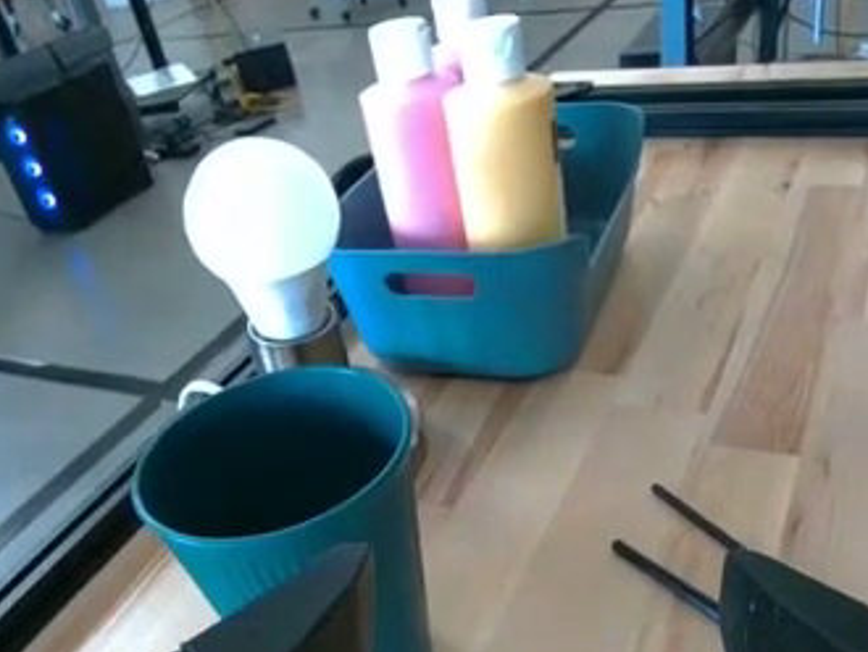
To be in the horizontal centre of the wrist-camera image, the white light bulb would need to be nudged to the right.
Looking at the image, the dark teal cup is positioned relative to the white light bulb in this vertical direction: down.
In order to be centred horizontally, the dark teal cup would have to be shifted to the right.
